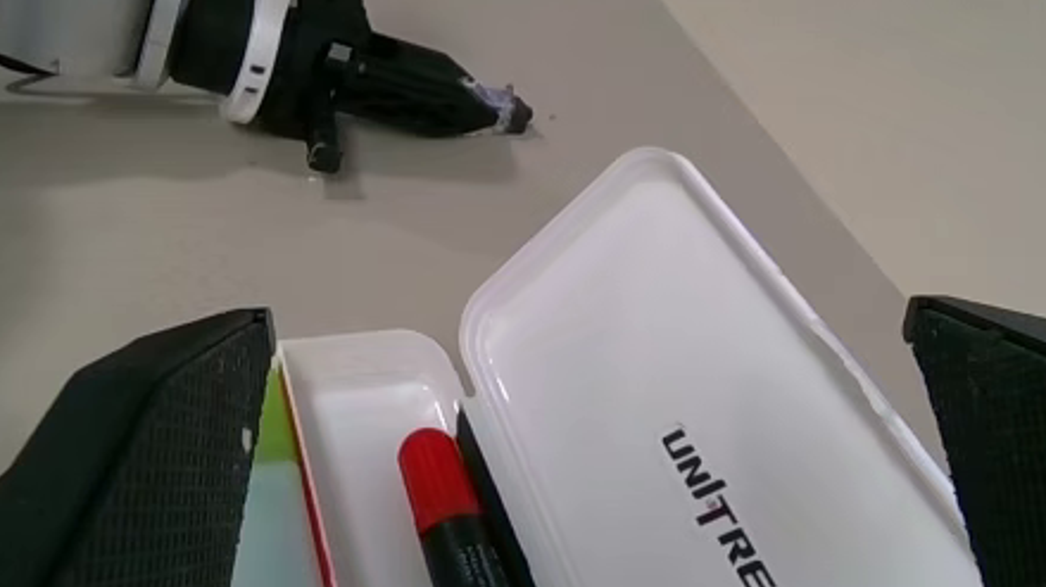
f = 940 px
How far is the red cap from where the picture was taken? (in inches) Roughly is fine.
10
